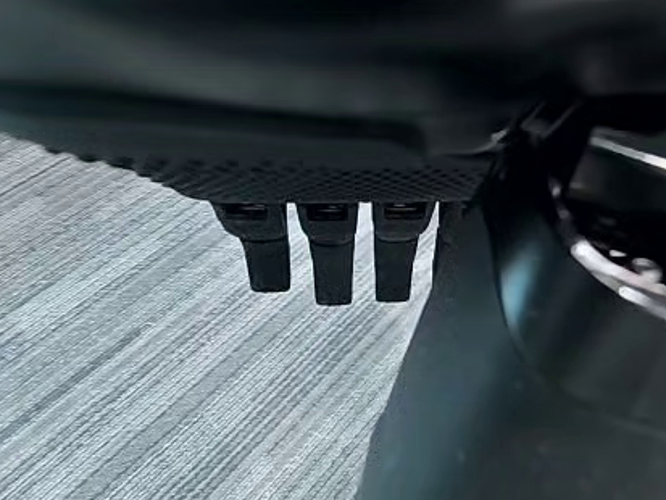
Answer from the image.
<question>Is point (134,400) out past 84 centimetres from the camera?</question>
<answer>no</answer>
<question>Could you tell me how far apart point (494,83) and point (31,410) really are? I need it in centimetres.</question>
<answer>61.8 centimetres</answer>
<question>Between point (16,186) and point (494,83), what's closest to the camera?</question>
<answer>point (494,83)</answer>
